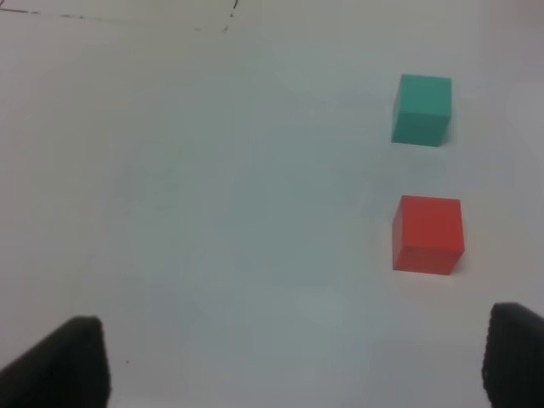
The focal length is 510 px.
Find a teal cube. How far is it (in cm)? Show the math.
Position in the image: (422, 116)
Edge pixels: (419, 145), (426, 76)
Size in the image = √((426 - 419)² + (145 - 76)²) = 69 px
Real size ≈ 5.4 cm
Depth = focal length × real size / size in the image = 510 × 5.4 / 69 = 39.9 cm
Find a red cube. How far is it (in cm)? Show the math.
Position in the image: (427, 223)
Edge pixels: (425, 272), (431, 197)
Size in the image = √((431 - 425)² + (272 - 197)²) = 75 px
Real size ≈ 5.1 cm
Depth = focal length × real size / size in the image = 510 × 5.1 / 75 = 34.7 cm
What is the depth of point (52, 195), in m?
0.395
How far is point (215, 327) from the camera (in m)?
0.333
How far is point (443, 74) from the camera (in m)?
0.460
